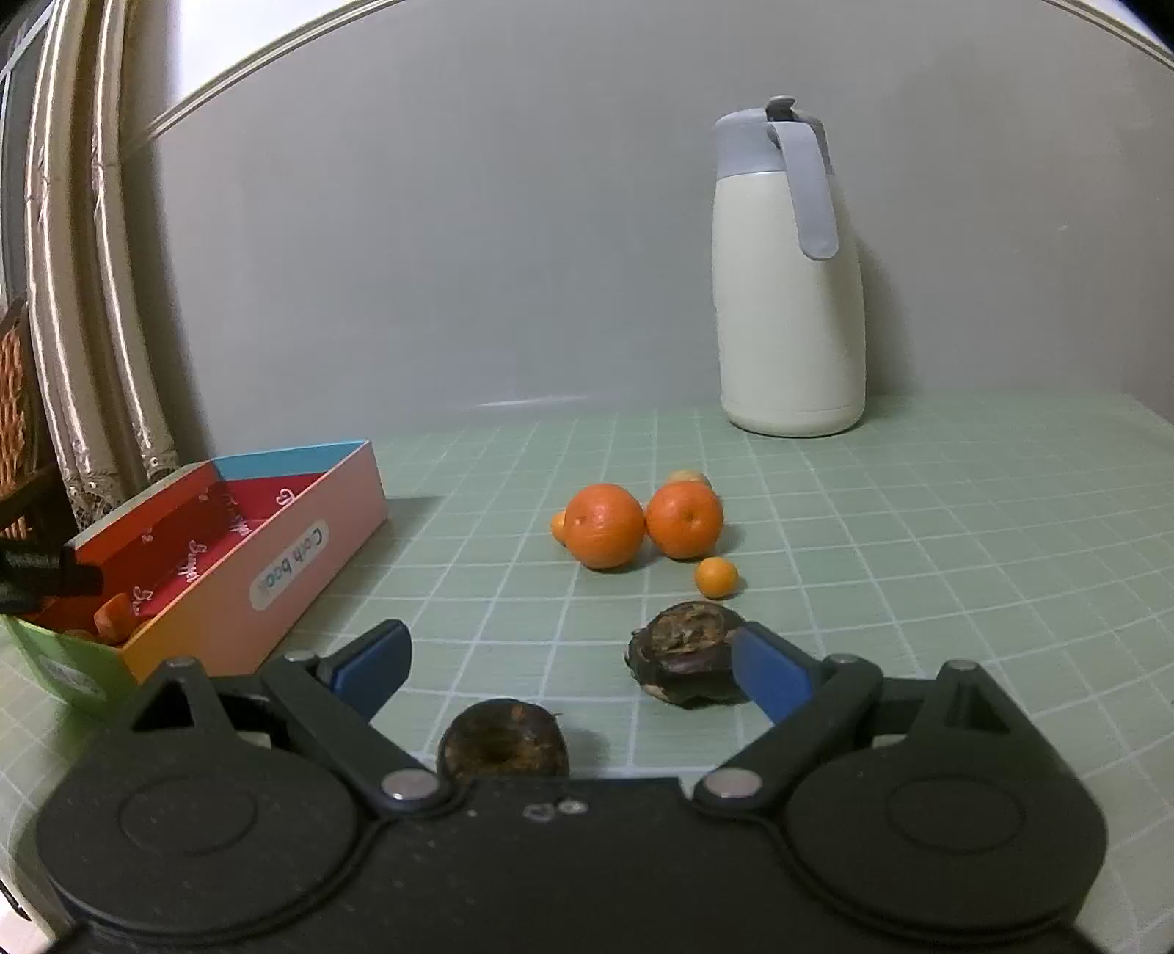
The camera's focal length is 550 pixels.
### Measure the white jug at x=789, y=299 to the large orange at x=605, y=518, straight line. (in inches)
9.5in

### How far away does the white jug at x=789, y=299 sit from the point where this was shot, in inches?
14.6in

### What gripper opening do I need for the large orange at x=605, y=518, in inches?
1.6in

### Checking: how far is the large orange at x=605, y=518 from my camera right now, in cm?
27.0cm

